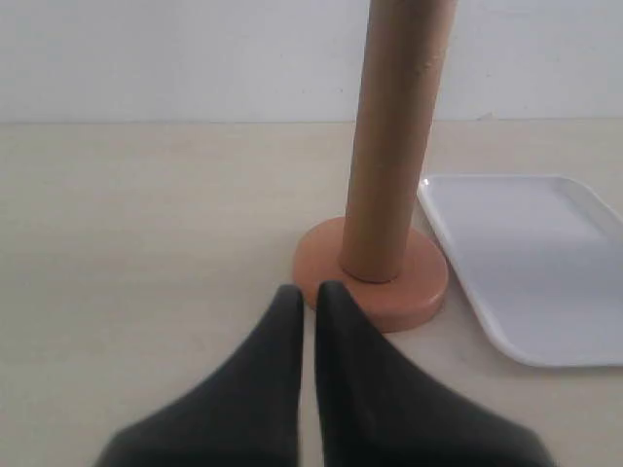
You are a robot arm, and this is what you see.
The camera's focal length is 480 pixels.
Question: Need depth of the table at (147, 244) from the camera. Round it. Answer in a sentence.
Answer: The distance from the camera to the table at (147, 244) comes out to 43 cm.

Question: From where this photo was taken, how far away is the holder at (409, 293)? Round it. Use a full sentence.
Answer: The holder at (409, 293) appears at a camera distance of 36 cm.

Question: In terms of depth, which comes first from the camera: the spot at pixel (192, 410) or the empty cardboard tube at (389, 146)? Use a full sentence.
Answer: The nearer to the camera, of the spot at pixel (192, 410) and the empty cardboard tube at (389, 146), is the spot at pixel (192, 410).

